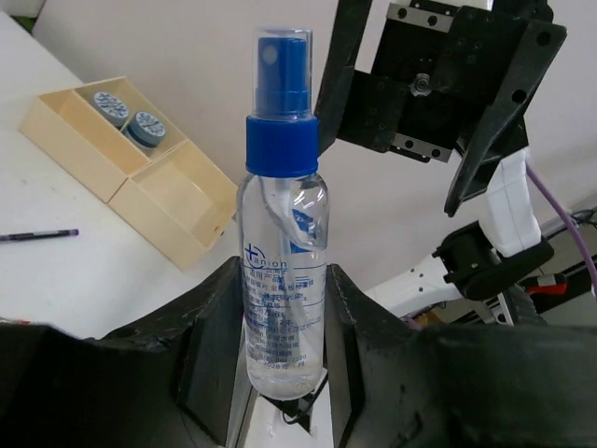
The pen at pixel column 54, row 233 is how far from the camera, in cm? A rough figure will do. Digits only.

49

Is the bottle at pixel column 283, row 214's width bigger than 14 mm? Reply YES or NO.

YES

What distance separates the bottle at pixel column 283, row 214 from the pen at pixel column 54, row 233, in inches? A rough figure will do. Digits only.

20

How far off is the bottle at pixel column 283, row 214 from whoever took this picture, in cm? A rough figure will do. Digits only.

11

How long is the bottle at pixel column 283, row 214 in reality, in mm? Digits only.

126

